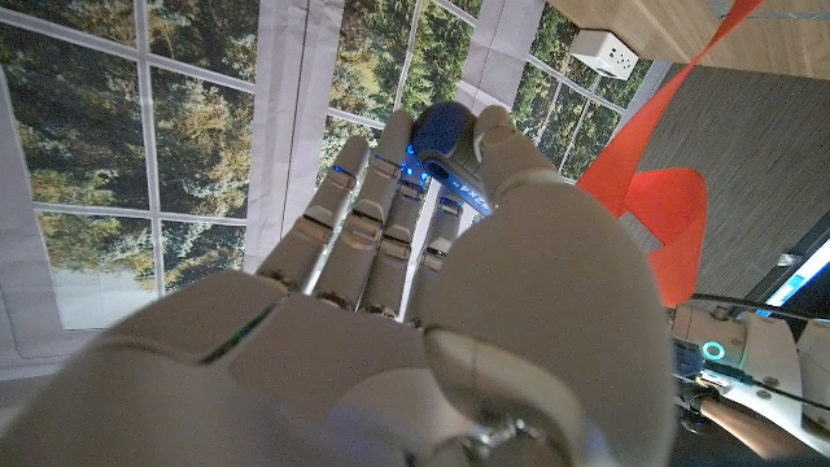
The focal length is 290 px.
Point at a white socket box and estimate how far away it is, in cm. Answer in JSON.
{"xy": [607, 52], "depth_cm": 59.3}
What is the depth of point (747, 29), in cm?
40.1
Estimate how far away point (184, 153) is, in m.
0.409
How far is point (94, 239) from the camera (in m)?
0.412
